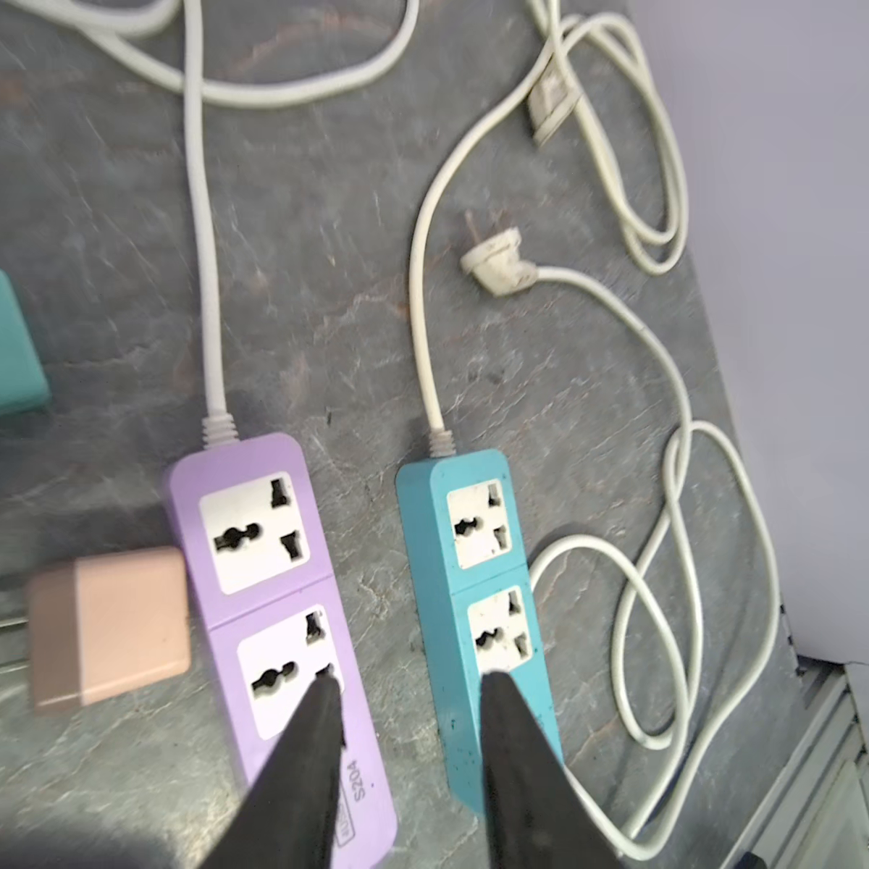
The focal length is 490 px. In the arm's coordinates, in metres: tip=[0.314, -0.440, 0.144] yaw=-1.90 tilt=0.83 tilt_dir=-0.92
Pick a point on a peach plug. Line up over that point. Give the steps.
Peach plug: at (113, 628)
Where the gripper would land: (257, 630)
Error right in the picture ≈ -0.045 m
Error up in the picture ≈ 0.004 m
Picture right, in the arm's axes = (cos(yaw), sin(yaw)) = (cos(-1.90), sin(-1.90)) = (-0.323, -0.946)
Picture up, in the arm's axes = (-sin(yaw), cos(yaw)) = (0.946, -0.323)
Move = error right × picture right + error up × picture up = -0.045 × (-0.323, -0.946) + 0.004 × (0.946, -0.323) = (0.018, 0.041) m
Target = tip + move = (0.314, -0.440) + (0.018, 0.041) = (0.332, -0.399) m
Distance to move = √(0.018² + 0.041²) = 0.045 m
Lined up to begin with (within 0.02 m)? 0.045 ≥ 0.02, so no
